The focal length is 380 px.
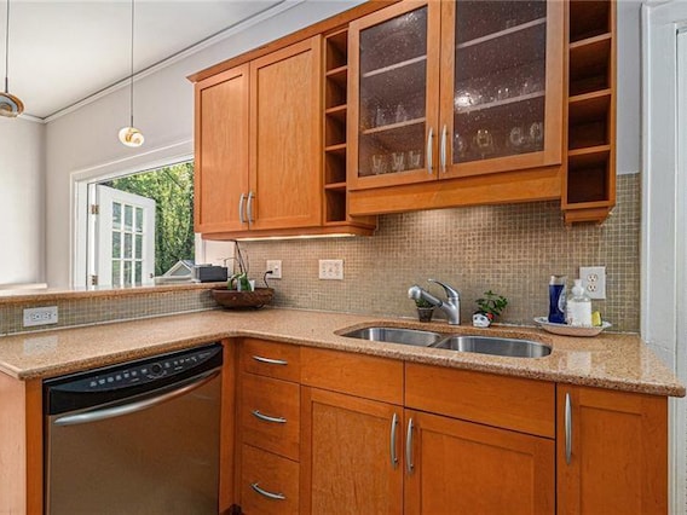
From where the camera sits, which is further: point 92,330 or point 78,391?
point 92,330

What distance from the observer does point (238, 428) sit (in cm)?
166

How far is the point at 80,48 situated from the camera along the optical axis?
2890mm

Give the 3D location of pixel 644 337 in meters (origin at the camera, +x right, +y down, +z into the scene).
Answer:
(1.10, 0.30, 1.40)

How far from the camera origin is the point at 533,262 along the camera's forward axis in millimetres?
1629

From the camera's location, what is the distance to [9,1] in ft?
7.85

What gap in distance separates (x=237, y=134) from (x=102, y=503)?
5.81 feet

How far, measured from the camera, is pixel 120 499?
1.28 m

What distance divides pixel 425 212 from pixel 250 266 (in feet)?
4.05

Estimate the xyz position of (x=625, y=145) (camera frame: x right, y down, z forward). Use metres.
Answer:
(1.09, -0.43, 1.47)

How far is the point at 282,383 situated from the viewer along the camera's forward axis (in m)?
1.53

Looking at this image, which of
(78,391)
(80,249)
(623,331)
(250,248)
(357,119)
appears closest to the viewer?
(78,391)

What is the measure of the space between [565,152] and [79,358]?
5.67 feet

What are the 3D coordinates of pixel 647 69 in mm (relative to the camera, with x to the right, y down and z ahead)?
(1127, -697, 1415)

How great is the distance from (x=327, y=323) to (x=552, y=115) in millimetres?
1234

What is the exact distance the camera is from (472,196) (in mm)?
1492

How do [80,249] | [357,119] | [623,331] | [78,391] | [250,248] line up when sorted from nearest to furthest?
[78,391] < [623,331] < [357,119] < [250,248] < [80,249]

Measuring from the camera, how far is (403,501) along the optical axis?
124cm

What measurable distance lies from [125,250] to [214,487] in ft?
9.92

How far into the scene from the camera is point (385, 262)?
2.01 metres

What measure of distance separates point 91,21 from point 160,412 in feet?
8.61

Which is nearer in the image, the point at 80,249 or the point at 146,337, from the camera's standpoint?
the point at 146,337

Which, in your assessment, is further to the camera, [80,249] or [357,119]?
[80,249]
